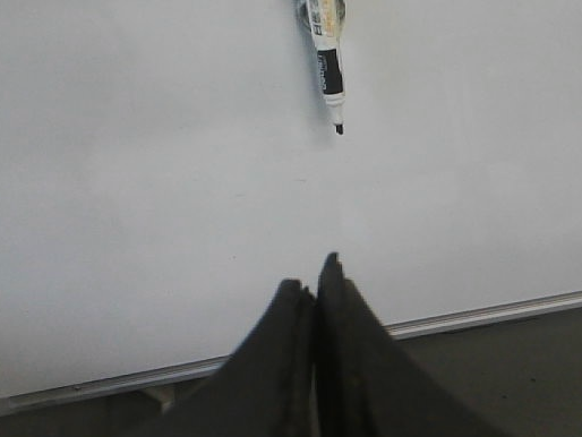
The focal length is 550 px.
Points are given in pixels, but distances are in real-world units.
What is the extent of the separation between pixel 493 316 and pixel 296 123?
25.2 cm

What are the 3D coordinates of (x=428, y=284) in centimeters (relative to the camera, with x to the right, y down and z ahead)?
(11.7, 5.6, 47.1)

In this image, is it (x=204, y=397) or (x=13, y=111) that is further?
(x=13, y=111)

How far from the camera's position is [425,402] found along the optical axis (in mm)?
74

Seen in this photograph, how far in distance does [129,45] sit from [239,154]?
10.0cm

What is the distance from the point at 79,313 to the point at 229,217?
0.147 metres

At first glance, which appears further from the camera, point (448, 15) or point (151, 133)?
point (151, 133)

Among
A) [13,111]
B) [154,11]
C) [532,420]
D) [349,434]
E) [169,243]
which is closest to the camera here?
[349,434]

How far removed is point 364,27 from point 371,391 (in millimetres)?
318

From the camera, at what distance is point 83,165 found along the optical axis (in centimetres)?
39.3

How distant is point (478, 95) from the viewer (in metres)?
0.383

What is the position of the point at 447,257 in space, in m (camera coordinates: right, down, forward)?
(0.130, 0.032, 0.456)

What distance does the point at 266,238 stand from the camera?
1.429ft

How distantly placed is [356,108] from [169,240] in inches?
6.82

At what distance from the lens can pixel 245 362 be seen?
3.40 inches

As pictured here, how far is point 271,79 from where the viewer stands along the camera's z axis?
1.210ft

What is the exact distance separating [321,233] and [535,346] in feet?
2.929

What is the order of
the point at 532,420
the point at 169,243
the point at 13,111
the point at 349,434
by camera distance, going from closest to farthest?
the point at 349,434, the point at 13,111, the point at 169,243, the point at 532,420

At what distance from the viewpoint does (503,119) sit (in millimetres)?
394

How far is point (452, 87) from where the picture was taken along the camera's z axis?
37.9 cm

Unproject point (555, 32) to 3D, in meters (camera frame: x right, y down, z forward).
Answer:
(0.178, -0.125, 0.362)

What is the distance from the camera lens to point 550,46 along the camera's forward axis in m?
0.367

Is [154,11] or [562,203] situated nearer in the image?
[154,11]
